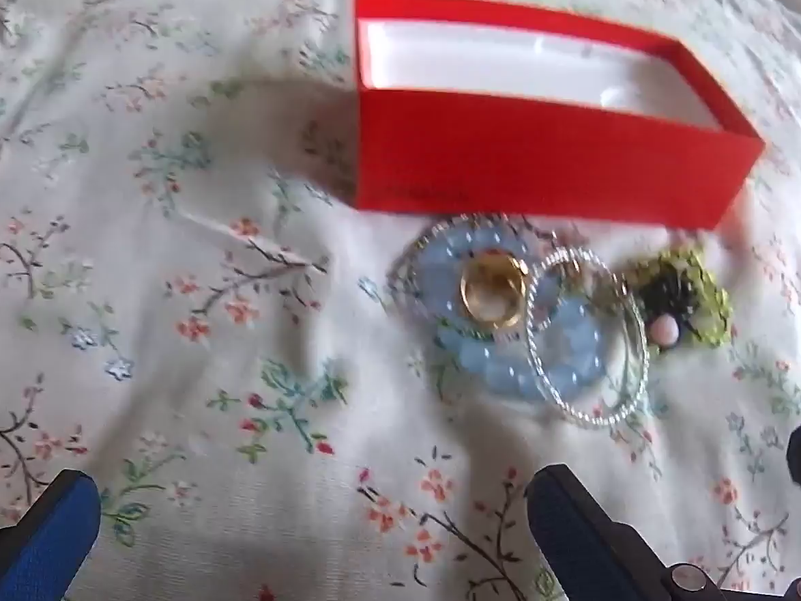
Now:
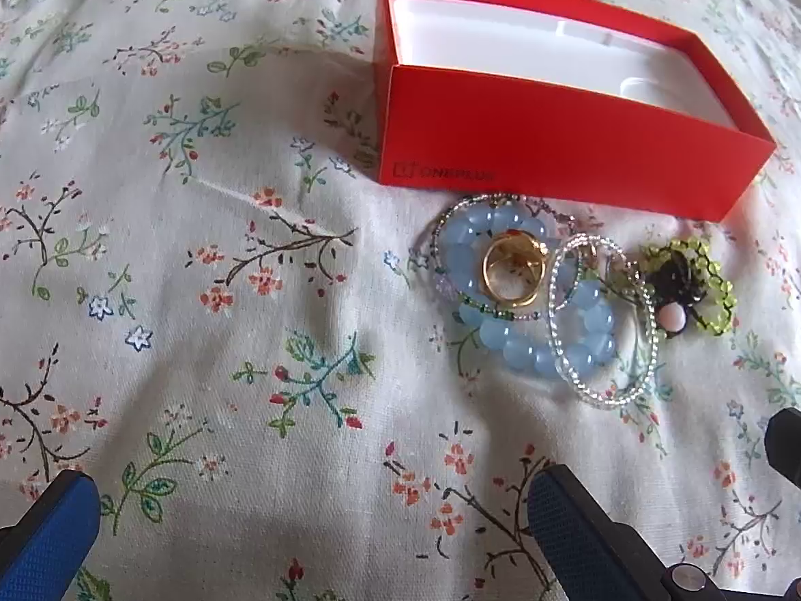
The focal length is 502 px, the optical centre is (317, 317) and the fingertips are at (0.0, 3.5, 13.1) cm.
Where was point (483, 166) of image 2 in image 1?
[462, 186]
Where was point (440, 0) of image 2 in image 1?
[416, 22]
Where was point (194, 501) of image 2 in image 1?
[166, 526]
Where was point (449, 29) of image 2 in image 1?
[425, 51]
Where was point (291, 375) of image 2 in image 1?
[264, 402]
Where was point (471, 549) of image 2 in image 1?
[451, 577]
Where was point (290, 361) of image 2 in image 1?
[264, 388]
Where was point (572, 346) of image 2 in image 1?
[558, 366]
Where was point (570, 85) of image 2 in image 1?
[548, 98]
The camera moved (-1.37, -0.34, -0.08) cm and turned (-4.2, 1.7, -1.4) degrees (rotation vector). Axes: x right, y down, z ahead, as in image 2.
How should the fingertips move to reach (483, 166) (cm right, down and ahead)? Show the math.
Same point in image 1: (462, 186)
Lens distortion: too large to triangulate
Depth ~ 18.2 cm
Right of the camera ~ 6.5 cm
Down from the camera ~ -5.9 cm
Offset = (right, down, depth) - fingertips = (6.5, -5.9, 18.2) - (0.0, 3.5, 13.1) = (6.5, -9.4, 5.1) cm
Is that point where the fingertips would close? no
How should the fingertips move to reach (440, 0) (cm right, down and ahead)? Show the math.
Same point in image 1: (416, 22)
Lens distortion: too large to triangulate
Depth ~ 19.7 cm
Right of the camera ~ 5.8 cm
Down from the camera ~ -14.9 cm
Offset = (right, down, depth) - fingertips = (5.8, -14.9, 19.7) - (0.0, 3.5, 13.1) = (5.8, -18.4, 6.6) cm
Is that point where the fingertips would close? no
